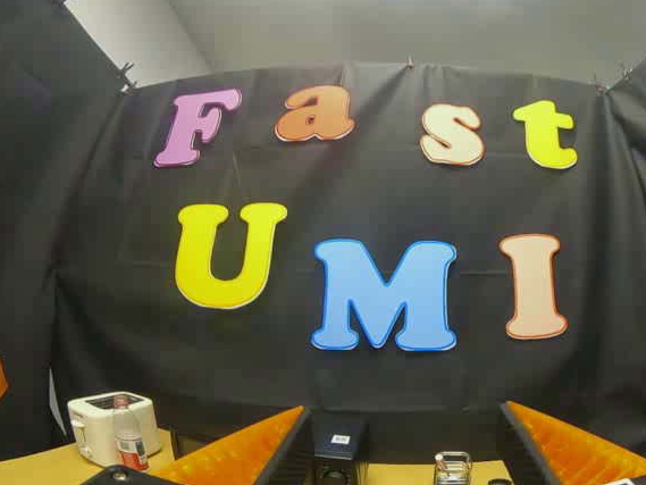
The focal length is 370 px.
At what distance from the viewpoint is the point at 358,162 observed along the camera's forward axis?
956 mm

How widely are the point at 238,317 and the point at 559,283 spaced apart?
2.674 ft

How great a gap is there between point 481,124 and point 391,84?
1.070 ft

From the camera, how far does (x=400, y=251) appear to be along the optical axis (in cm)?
85.5

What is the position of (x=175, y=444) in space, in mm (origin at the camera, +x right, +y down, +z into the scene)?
(-286, 390, 511)

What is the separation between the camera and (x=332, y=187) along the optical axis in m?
0.94

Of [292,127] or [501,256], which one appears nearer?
[501,256]

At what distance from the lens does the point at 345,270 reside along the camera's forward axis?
86.2 centimetres

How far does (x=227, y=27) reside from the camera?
1.97 meters

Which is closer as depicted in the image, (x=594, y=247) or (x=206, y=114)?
(x=594, y=247)

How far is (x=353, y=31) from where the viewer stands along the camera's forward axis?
6.236ft

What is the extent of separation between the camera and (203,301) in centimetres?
90.1

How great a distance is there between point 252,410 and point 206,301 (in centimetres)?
33.3

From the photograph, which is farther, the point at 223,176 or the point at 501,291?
the point at 223,176

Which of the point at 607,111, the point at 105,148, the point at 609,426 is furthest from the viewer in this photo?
the point at 105,148

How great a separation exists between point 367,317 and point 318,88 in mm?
814

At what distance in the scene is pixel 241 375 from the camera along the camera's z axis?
0.84m

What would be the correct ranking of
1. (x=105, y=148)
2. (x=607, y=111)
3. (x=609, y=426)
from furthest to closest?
(x=105, y=148), (x=607, y=111), (x=609, y=426)

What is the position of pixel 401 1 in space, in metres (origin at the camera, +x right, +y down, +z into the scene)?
(0.344, -1.571, 1.605)

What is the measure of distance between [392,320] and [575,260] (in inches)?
20.13

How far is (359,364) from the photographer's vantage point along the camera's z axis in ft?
2.61

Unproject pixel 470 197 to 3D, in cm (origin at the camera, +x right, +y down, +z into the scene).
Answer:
(37.7, -13.8, 87.5)

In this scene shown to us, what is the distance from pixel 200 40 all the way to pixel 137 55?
0.52 m
